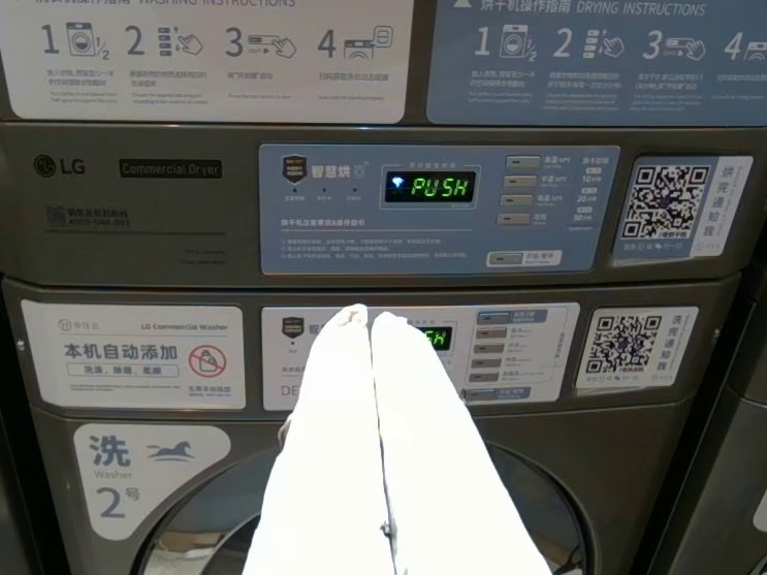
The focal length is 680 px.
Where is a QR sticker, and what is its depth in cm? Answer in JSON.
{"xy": [666, 197], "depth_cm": 55.5}
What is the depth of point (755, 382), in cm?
66.9
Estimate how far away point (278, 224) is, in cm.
53.6
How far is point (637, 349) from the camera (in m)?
0.632
